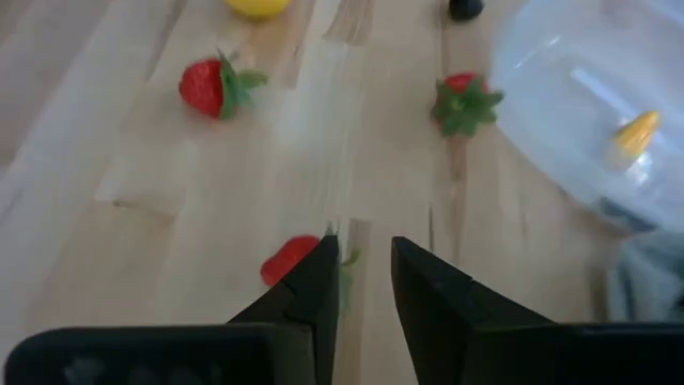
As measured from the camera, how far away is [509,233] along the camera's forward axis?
7.59 inches

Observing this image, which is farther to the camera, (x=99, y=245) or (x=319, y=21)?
(x=319, y=21)

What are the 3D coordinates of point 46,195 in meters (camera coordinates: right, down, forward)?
(-0.146, 0.002, 0.171)

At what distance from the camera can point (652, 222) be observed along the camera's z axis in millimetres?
171

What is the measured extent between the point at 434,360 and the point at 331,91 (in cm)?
17.8

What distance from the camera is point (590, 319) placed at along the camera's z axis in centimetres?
17.7

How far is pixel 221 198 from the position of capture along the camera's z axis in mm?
181

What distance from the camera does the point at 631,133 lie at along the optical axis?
0.711 ft

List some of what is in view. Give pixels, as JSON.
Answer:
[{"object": "toy strawberry", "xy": [289, 258]}]

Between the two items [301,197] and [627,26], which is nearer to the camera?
[301,197]

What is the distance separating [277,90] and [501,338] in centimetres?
19.5

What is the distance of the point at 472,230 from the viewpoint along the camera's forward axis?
0.191m

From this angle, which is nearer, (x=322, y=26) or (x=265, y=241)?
(x=265, y=241)

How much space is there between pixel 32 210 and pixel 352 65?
192 mm

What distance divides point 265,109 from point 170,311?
11.9 centimetres

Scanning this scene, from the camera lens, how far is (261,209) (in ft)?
0.594

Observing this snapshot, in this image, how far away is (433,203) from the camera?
0.195m

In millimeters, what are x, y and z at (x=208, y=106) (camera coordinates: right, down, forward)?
(-72, -46, 189)
